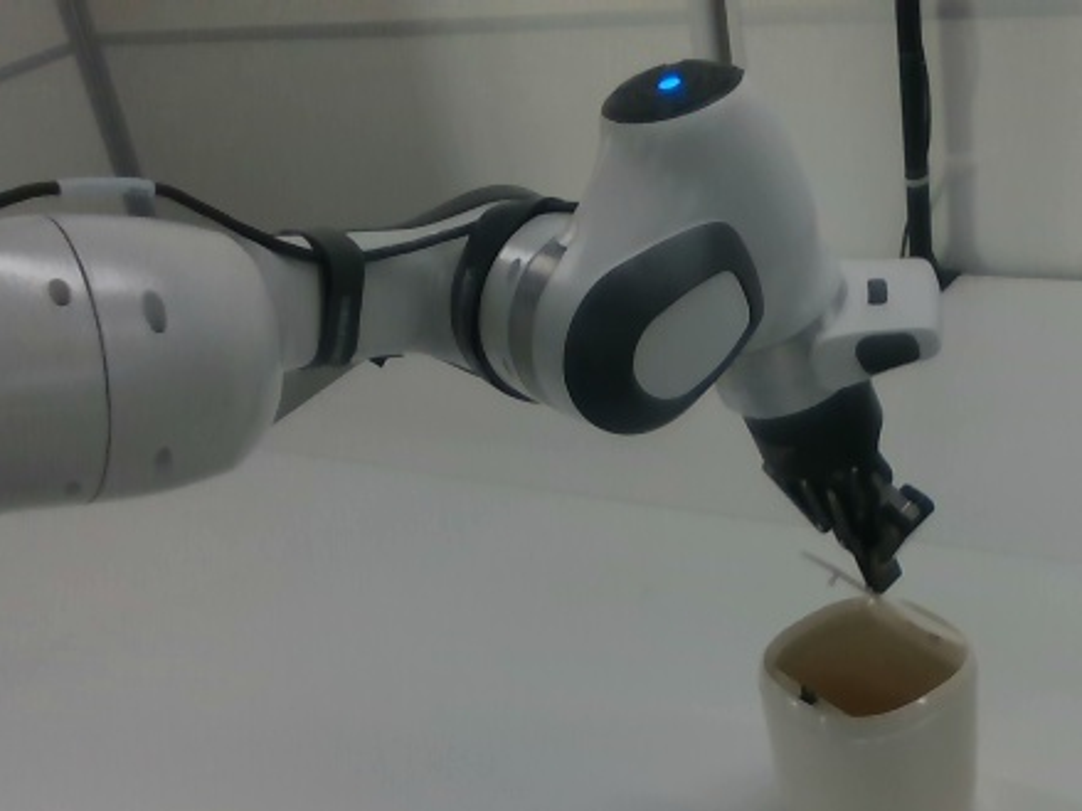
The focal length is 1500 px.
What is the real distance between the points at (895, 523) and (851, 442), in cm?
5.6
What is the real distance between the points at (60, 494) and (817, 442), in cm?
40.3
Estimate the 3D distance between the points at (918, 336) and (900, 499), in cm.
11.3
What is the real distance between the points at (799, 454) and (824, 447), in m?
0.014
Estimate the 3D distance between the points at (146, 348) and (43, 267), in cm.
4.4
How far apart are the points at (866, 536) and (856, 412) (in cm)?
10.1
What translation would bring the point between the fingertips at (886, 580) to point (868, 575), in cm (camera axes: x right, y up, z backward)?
-1.3, 0.3, 1.6
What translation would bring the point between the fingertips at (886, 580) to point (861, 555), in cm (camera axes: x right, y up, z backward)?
-1.9, 1.5, 3.3
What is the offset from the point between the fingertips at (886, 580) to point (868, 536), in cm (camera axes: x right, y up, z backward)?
-1.5, 2.7, 4.1
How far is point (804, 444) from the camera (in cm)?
82.2
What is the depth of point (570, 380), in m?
0.695
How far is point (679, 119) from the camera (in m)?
0.685
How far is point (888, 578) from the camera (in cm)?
93.0
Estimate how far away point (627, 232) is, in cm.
68.9
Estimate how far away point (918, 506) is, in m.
0.850
